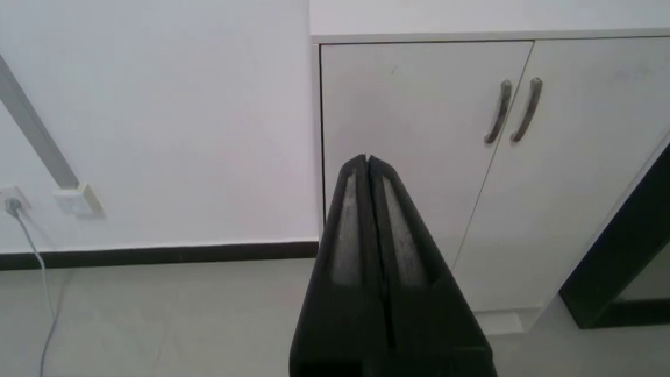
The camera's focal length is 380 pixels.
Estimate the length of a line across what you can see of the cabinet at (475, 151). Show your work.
Physical span ≈ 49.4 cm
Endpoints: (322, 151), (660, 151)
Apparent span = 660 - 322 = 338 px
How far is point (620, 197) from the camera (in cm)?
62.0
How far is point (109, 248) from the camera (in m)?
1.045
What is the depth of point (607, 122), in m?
0.517
